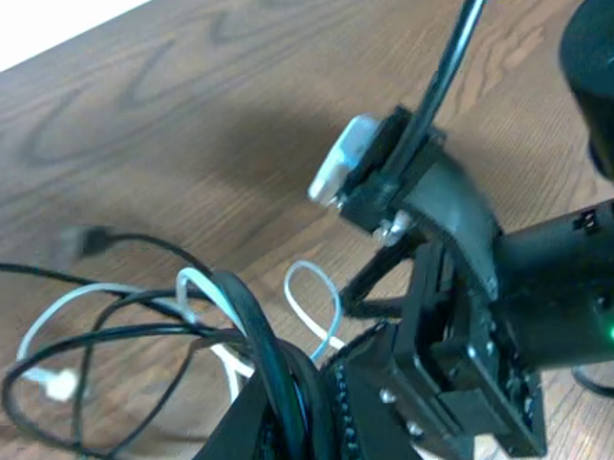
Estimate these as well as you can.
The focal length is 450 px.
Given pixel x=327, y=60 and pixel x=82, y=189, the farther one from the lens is pixel x=327, y=60.
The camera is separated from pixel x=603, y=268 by six inches.
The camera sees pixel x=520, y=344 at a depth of seven inches.
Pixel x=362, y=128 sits seven inches from the camera.
